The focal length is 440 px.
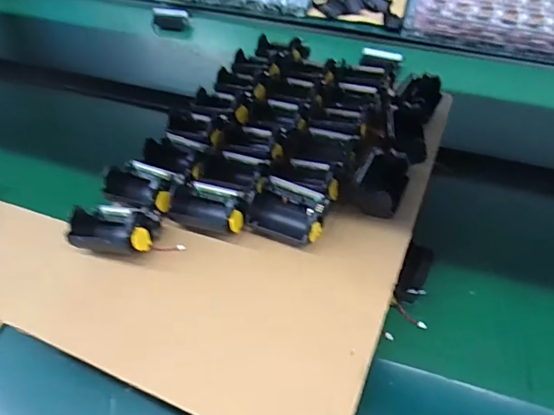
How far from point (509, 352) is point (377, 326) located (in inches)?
5.60

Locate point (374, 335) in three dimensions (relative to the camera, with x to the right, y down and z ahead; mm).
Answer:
(80, 106, 356)

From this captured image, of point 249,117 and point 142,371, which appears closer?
point 142,371

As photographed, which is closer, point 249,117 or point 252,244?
point 252,244

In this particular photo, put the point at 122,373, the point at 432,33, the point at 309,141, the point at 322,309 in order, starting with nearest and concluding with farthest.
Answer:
the point at 122,373
the point at 322,309
the point at 309,141
the point at 432,33

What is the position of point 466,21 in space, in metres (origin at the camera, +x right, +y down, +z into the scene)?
(0.346, -0.339, 0.788)

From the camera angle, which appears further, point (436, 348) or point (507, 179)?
point (507, 179)

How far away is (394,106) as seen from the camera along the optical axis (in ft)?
1.705

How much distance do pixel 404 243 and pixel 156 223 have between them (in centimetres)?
24.1

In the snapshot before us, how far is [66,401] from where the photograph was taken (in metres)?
0.367

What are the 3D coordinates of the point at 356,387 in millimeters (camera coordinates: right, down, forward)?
(60, 136, 327)

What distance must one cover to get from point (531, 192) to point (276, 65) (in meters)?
0.386

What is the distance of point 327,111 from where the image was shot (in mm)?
553

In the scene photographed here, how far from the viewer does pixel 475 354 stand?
0.401 metres

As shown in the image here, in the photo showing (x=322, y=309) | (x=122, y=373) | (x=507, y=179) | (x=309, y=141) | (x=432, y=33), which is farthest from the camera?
(x=432, y=33)

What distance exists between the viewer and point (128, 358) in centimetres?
34.0

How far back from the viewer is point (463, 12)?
80.9 cm

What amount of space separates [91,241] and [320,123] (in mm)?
278

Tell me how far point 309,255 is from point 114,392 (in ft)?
0.673

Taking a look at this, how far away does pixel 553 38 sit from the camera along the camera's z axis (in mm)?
758

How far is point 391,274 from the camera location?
401 mm

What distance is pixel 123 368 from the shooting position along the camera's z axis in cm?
33.6

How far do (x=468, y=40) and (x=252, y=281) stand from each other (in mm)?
667
